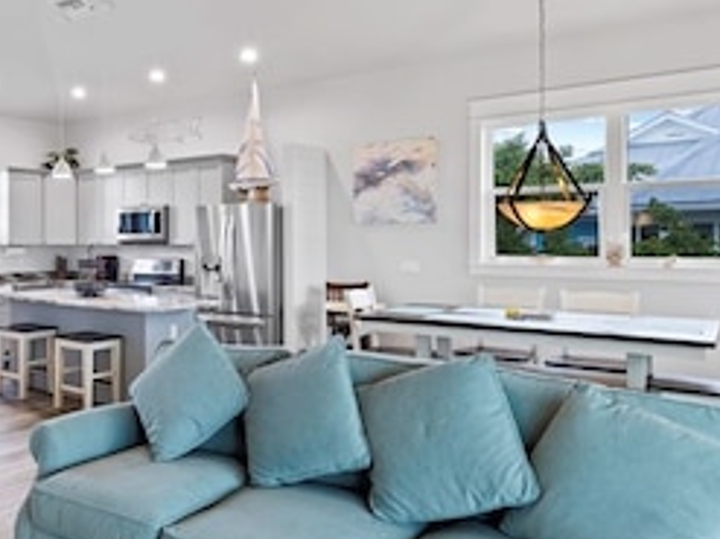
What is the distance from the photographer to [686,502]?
219 cm

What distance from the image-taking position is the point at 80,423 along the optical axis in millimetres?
2646

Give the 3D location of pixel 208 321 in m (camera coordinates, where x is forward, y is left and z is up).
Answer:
(6.29, 1.39, -0.47)

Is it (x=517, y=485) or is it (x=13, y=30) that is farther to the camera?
(x=13, y=30)

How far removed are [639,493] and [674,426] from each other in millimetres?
226

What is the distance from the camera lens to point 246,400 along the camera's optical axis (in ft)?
9.28

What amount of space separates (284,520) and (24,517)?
102 centimetres

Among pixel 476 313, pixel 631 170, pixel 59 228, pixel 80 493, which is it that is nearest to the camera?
pixel 80 493

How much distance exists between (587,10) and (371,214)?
2248 mm

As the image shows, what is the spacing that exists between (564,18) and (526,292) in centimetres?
205

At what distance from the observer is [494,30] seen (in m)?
5.94

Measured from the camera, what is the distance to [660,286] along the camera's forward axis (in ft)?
19.4

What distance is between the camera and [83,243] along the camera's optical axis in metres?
7.91

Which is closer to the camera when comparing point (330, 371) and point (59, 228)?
point (330, 371)

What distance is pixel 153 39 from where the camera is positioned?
20.1 feet

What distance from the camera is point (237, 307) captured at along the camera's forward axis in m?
6.35

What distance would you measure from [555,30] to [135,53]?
3.51 m

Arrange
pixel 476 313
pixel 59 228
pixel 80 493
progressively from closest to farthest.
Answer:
pixel 80 493 → pixel 476 313 → pixel 59 228

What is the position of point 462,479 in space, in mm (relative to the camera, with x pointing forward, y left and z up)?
(2414, -256, -631)

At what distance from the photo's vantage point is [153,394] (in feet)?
9.10

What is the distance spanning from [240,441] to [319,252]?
12.9ft

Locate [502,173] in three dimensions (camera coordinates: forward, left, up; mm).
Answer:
(6380, -1023, 807)

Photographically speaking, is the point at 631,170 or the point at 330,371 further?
the point at 631,170
